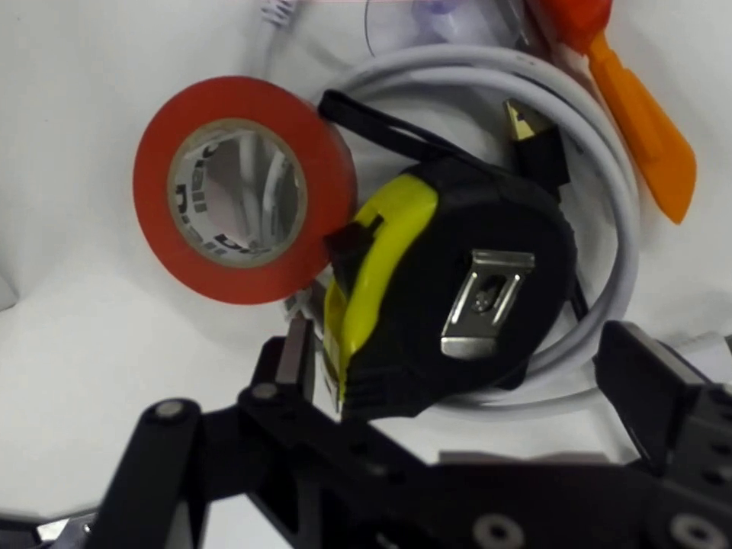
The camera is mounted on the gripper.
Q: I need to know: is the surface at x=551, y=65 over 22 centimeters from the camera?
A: no
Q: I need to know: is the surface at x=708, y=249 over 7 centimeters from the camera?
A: yes
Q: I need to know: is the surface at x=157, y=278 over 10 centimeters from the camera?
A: yes
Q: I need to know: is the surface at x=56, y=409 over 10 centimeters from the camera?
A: yes
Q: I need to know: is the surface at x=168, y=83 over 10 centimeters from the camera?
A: yes
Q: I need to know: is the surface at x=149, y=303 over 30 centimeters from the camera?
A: no
